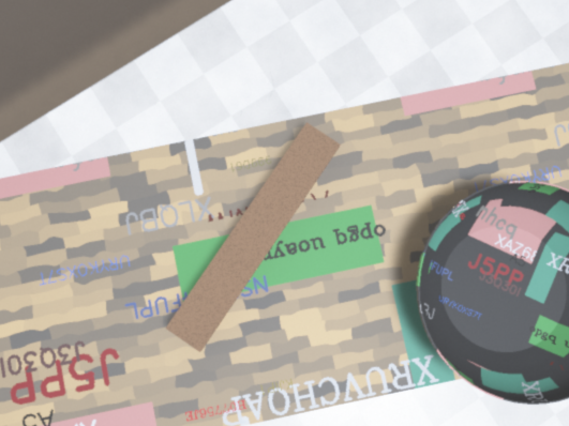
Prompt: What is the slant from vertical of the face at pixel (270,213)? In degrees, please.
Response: 90°

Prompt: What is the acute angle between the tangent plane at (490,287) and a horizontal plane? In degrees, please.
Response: 0°

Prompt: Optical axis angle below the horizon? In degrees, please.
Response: 84°

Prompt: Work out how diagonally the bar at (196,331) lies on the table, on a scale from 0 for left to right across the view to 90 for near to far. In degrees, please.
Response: 56°

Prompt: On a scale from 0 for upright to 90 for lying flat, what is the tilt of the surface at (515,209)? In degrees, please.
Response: 46°

